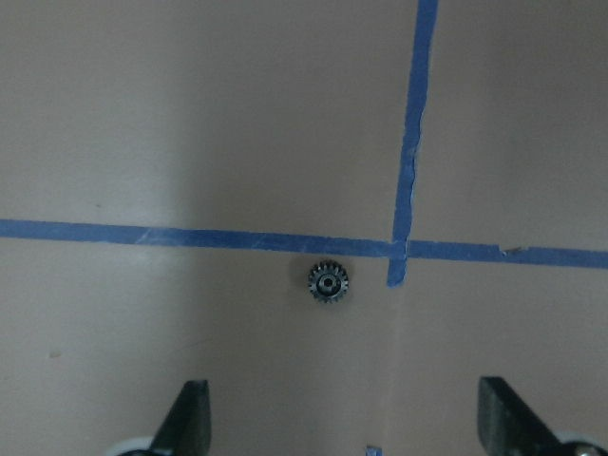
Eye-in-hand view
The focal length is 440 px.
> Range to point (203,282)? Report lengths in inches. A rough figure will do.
10
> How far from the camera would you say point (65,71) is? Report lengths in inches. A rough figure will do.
9
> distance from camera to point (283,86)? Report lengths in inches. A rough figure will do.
9
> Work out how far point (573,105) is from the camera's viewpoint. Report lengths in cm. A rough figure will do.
23
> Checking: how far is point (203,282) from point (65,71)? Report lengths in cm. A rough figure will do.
13
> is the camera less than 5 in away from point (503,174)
No.
